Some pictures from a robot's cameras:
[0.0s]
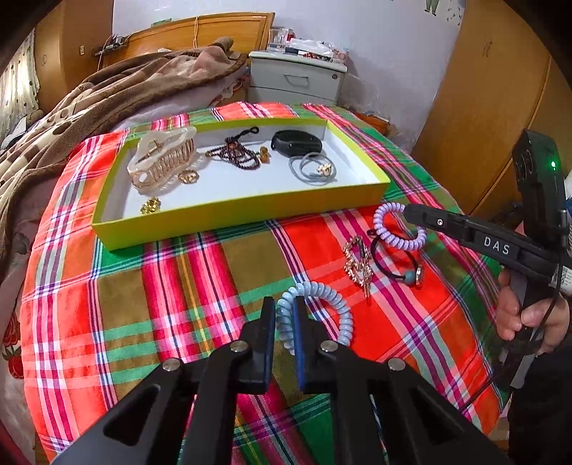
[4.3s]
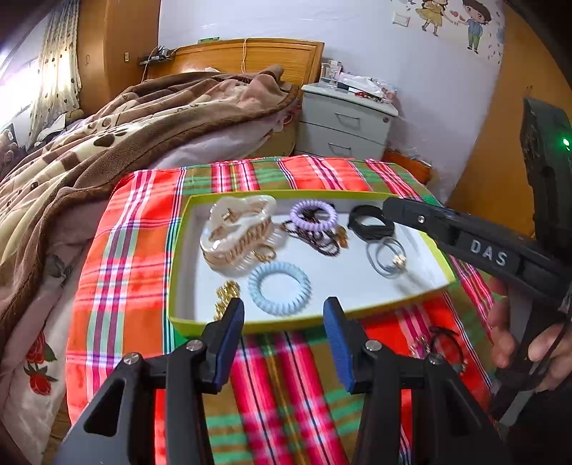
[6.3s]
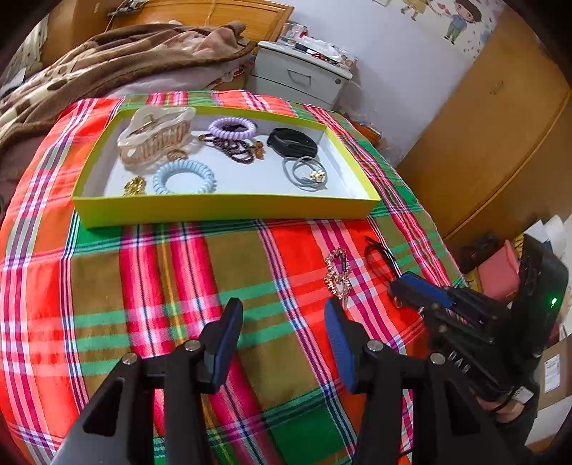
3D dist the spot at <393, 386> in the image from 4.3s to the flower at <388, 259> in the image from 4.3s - 204 millimetres.
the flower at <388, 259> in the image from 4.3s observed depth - 235 millimetres.
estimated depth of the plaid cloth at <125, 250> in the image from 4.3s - 204 millimetres.
